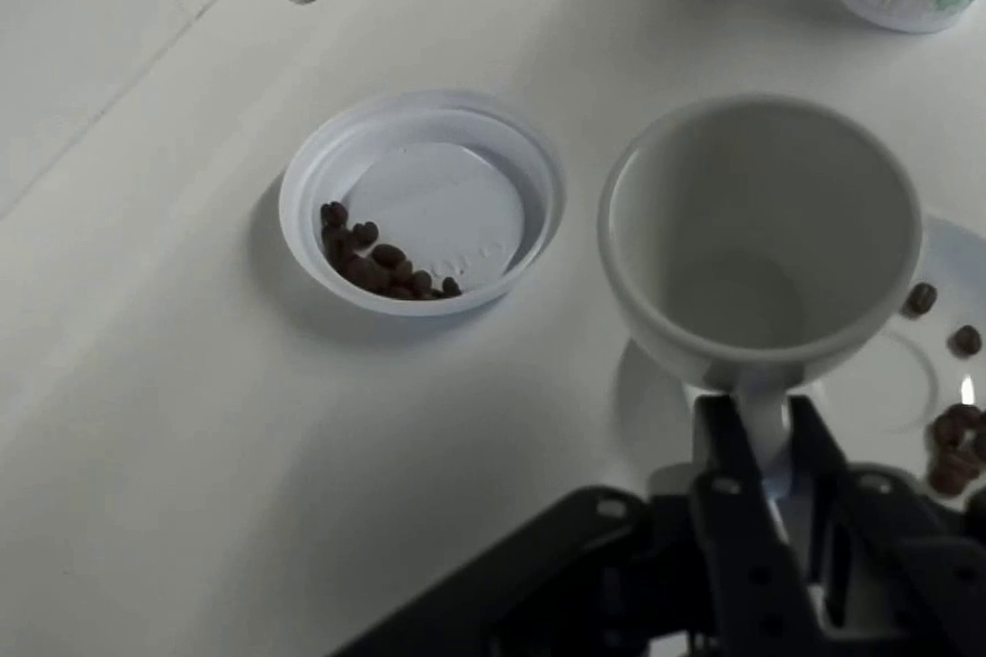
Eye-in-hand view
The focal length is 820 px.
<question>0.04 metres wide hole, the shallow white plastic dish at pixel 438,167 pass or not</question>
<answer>No.</answer>
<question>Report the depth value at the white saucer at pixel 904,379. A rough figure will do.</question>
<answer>Roughly 0.25 metres.</answer>
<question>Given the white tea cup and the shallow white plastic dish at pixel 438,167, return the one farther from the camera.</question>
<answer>The shallow white plastic dish.</answer>
